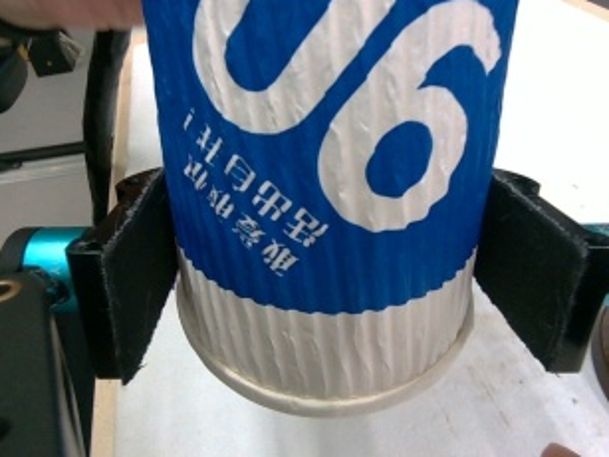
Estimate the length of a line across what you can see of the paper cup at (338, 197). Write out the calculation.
Physical span ≈ 6.0 cm
Edge pixels: (171, 197), (485, 197)
Span in pixels = 485 − 171 = 314 px
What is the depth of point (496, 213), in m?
0.10
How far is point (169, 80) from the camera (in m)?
0.07
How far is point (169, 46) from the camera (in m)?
0.07
